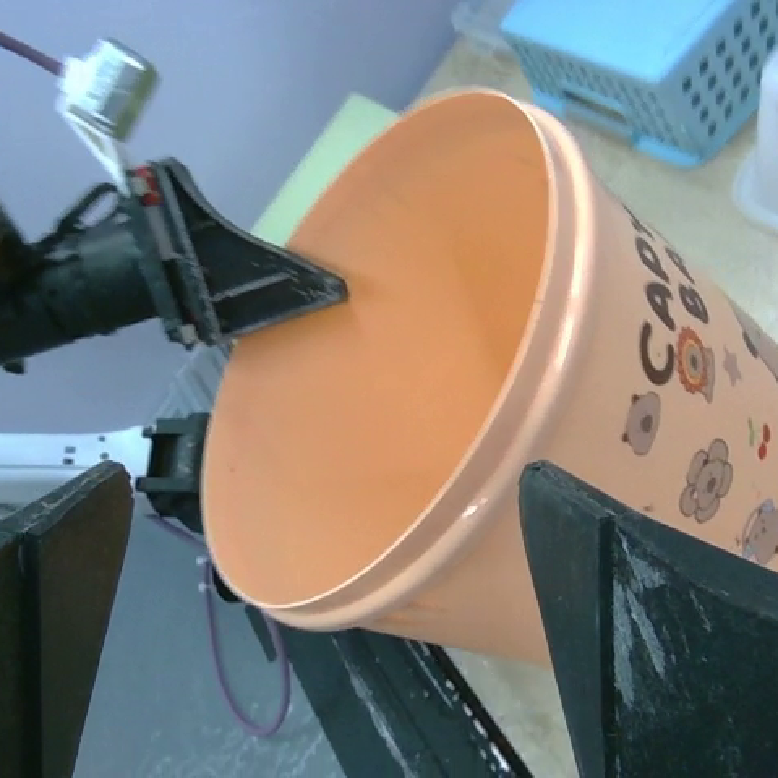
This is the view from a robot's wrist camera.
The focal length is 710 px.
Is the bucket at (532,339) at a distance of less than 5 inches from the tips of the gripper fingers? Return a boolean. True
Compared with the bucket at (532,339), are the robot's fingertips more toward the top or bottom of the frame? Bottom
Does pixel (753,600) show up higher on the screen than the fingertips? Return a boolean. False
